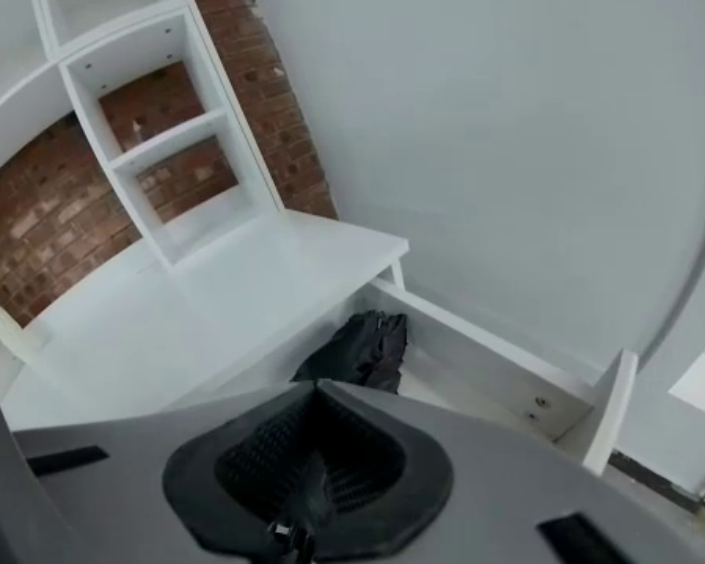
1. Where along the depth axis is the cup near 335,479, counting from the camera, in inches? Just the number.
Cup not visible.
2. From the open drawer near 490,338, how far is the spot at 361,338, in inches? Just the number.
5.1
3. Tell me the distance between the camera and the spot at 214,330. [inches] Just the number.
10.0
